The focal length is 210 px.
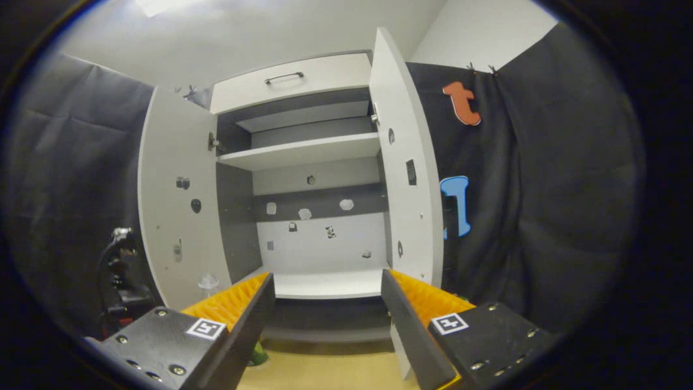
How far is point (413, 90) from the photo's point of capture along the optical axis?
24.6 centimetres

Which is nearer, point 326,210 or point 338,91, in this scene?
point 338,91

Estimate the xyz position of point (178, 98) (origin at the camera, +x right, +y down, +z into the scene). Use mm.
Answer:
(-374, -249, 310)

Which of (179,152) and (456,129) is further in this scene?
(456,129)

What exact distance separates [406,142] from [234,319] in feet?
1.038

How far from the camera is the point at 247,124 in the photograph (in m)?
0.653

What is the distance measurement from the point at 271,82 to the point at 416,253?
608 millimetres

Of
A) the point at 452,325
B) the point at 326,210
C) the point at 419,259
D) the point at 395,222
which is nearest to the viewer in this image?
the point at 452,325

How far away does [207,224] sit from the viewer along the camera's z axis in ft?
1.433

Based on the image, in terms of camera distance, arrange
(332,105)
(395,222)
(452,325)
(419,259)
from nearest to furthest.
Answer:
1. (452,325)
2. (419,259)
3. (395,222)
4. (332,105)

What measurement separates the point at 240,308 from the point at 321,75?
61.3cm

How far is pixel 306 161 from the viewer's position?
2.372 ft

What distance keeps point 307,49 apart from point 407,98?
219.4 centimetres

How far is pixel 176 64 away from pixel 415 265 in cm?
232.4

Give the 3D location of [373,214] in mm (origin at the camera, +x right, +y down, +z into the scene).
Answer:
(105, 85, 790)

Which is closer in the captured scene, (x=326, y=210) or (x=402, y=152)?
(x=402, y=152)

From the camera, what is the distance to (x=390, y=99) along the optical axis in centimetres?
33.9

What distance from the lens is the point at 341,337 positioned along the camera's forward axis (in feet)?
1.952

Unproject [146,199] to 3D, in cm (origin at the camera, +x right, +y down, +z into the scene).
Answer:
(-34.8, 1.4, 24.2)

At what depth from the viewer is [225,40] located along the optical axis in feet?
3.904

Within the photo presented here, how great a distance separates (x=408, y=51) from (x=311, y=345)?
2.975m

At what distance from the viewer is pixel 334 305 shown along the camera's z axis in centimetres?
73.1

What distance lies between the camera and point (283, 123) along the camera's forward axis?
720 mm
